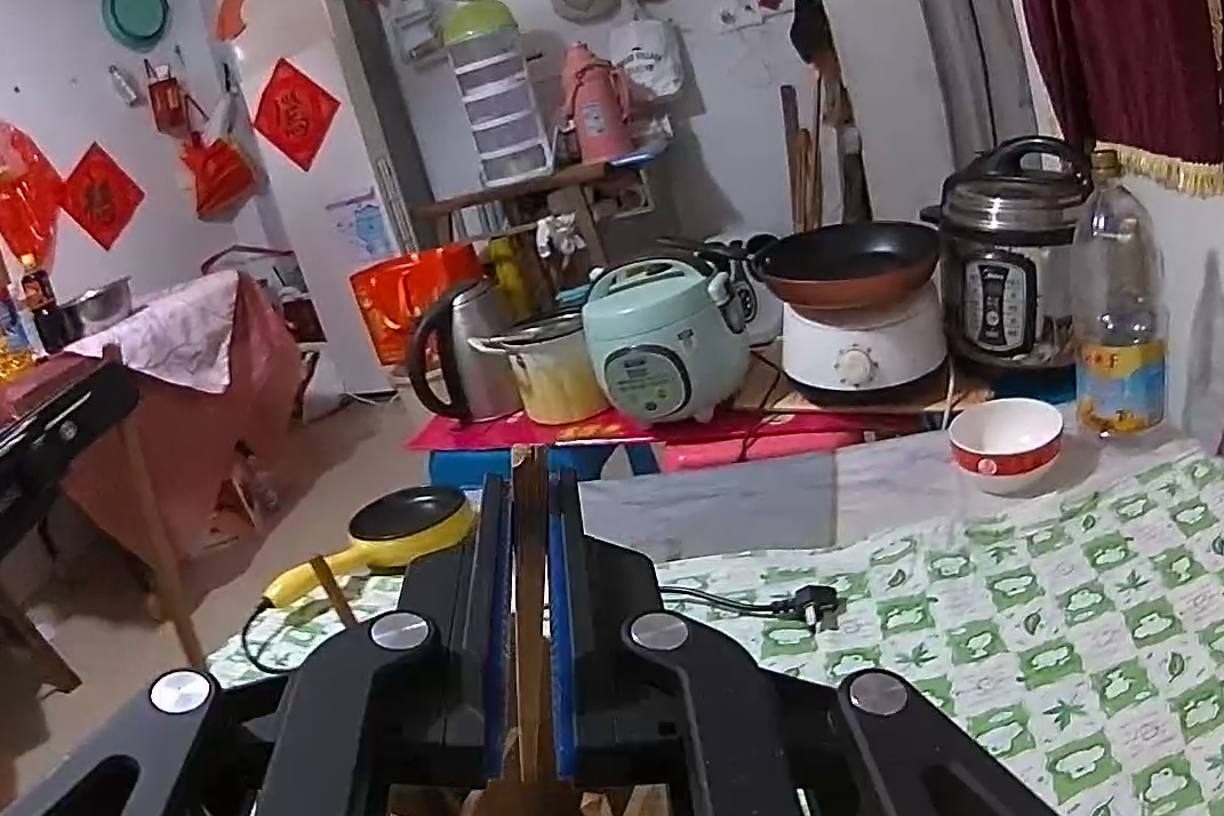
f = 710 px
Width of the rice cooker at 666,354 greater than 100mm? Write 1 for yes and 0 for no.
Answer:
1
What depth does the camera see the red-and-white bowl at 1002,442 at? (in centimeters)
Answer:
54.7cm
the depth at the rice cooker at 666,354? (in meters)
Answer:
0.877m
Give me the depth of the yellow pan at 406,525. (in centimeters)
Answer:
78.8cm
